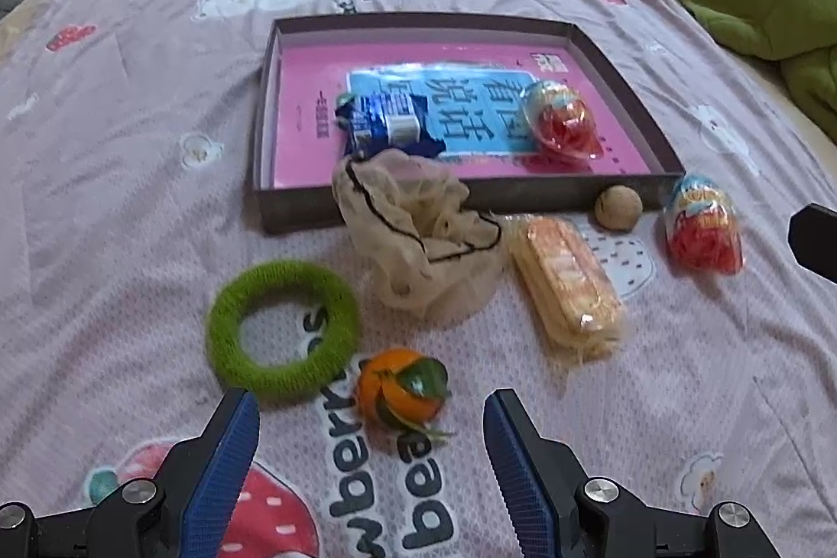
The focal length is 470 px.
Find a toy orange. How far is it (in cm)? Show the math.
Pixel: (402, 384)
Opposite edges: (358, 384), (449, 395)
Span in the image = √((449 - 358)² + (395 - 384)²) = 92 px
Real span ≈ 4.1 cm
Depth = focal length × real span / span in the image = 470 × 4.1 / 92 = 20.9 cm
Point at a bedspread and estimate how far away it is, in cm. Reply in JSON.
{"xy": [24, 353], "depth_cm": 21.6}
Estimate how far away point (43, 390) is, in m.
0.204
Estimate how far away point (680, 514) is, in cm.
6.9
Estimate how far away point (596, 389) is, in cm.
21.5
